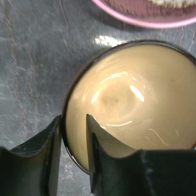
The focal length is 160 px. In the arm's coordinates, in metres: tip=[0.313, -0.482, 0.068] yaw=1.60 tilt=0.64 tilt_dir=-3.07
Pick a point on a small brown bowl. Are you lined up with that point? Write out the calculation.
Small brown bowl: at (135, 101)
Going straight down, the gripper lands at: (74, 118)
Error right in the image ≈ 0.067 m
Error up in the image ≈ 0.007 m
Image right, in the arm's axes = (cos(yaw), sin(yaw)) = (cos(1.60), sin(1.60)) = (-0.029, 1.000)
Image up, in the arm's axes = (-sin(yaw), cos(yaw)) = (-1.000, -0.029)
Move = error right * image right + error up * image up = 0.067 * (-0.029, 1.000) + 0.007 * (-1.000, -0.029) = (-0.009, 0.067) m
Goal = tip + move = (0.313, -0.482) + (-0.009, 0.067) = (0.304, -0.415) m
Length of the move = sqrt((-0.009)^2 + 0.067^2) = 0.068 m
Lined up (within 0.02 m)? 0.068 >= 0.02, so no
